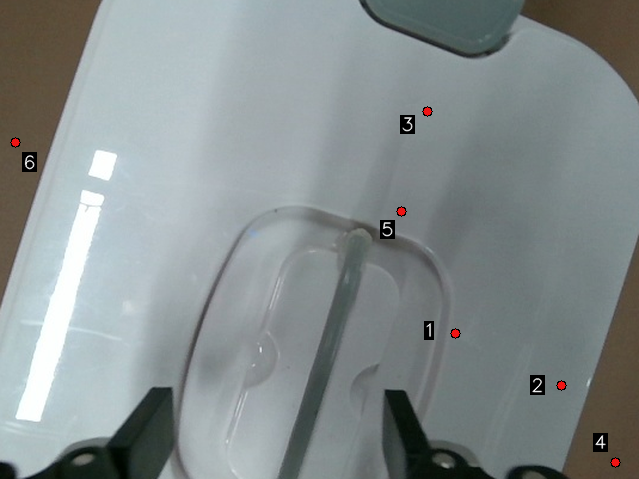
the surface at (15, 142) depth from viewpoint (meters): 0.300
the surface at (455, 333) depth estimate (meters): 0.195
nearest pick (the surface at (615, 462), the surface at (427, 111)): surface at (427, 111)
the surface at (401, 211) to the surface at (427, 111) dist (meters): 0.042
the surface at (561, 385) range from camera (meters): 0.204
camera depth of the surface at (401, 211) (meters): 0.188
